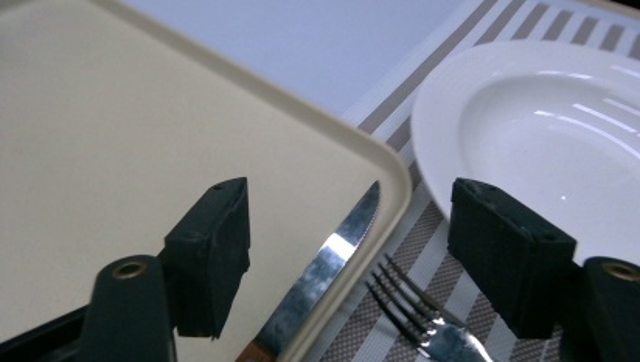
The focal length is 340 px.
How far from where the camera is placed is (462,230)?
0.306 ft

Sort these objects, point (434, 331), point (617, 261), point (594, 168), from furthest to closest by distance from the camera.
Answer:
point (594, 168) → point (434, 331) → point (617, 261)

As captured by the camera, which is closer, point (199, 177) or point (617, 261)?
point (617, 261)

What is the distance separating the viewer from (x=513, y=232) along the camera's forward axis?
2.89 inches

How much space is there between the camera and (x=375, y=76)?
10.48 inches

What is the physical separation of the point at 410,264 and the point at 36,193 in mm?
211

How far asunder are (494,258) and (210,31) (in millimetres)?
296

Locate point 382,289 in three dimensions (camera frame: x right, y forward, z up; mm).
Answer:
(30, 159, -51)

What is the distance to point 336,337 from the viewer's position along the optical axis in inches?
6.04

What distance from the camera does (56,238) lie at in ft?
0.571

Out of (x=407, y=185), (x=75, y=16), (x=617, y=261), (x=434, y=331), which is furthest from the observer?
(x=75, y=16)

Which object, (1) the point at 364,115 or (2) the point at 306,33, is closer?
(1) the point at 364,115

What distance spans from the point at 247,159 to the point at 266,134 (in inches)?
0.91

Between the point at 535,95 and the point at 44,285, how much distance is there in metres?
0.311

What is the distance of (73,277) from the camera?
0.534ft

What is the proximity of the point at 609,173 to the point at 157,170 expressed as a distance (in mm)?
277

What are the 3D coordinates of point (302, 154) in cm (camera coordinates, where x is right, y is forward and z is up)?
(-1.1, 21.3, 1.7)

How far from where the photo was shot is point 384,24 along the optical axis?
12.31 inches

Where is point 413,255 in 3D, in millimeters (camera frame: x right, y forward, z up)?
(50, 178, -39)

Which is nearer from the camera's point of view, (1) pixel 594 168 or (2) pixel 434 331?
(2) pixel 434 331

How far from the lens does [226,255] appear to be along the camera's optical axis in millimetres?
77

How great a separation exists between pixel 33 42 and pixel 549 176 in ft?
1.291

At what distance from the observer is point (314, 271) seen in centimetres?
16.5
